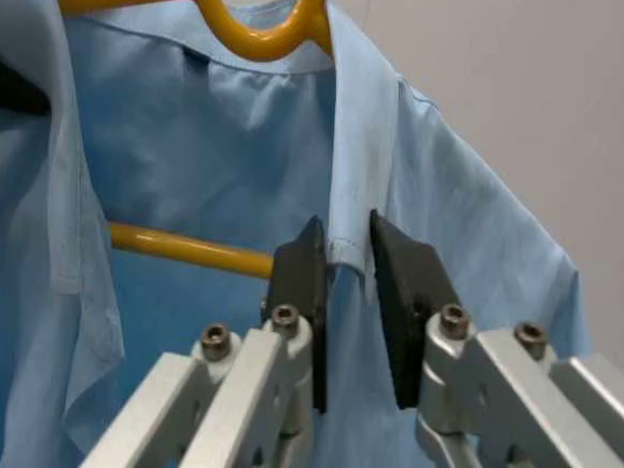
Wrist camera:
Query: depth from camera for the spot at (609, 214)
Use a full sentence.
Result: The range from the camera to the spot at (609, 214) is 494 millimetres.
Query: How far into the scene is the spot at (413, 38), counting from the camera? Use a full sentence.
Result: Relative to the camera, the spot at (413, 38) sits at a depth of 570 millimetres.
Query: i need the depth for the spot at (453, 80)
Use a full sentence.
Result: The camera is separated from the spot at (453, 80) by 554 millimetres.
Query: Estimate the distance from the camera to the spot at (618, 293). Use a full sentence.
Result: The depth of the spot at (618, 293) is 489 millimetres.
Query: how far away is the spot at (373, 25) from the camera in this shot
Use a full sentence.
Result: The depth of the spot at (373, 25) is 586 millimetres.
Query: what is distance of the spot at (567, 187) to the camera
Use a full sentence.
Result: The camera sees the spot at (567, 187) at a depth of 510 millimetres.
